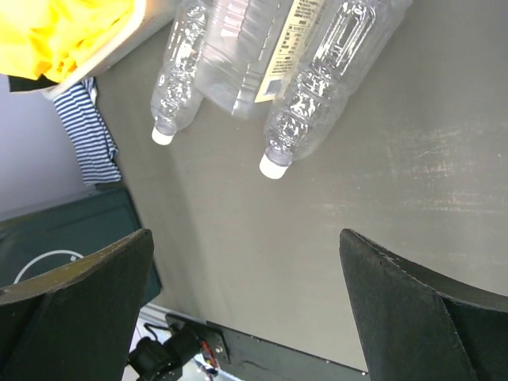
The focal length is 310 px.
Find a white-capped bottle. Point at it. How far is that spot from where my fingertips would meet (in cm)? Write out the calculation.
Where the fingertips would meet: at (246, 235), depth ≈ 14.9 cm
White-capped bottle: at (355, 28), depth ≈ 24.0 cm
Forward = object depth − fingertip depth = 24.0 − 14.9 = 9.1 cm
Right of the fingertips ≈ 8.3 cm
Down from the fingertips ≈ -14.9 cm
Distance = √(forward² + right² + down²) = √(9.1² + 8.3² + (-14.9)²) = 19.3 cm
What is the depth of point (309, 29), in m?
0.28
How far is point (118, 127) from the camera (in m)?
0.60
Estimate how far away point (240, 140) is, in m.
0.42
